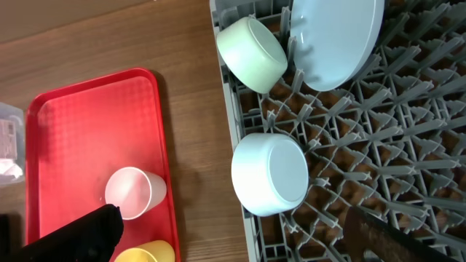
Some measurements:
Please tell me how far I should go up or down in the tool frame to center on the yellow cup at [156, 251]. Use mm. down by 245 millimeters
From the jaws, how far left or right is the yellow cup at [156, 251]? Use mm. left by 115 millimeters
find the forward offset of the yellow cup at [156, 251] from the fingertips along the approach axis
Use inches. 6.9 inches
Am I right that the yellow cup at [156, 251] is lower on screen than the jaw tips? yes
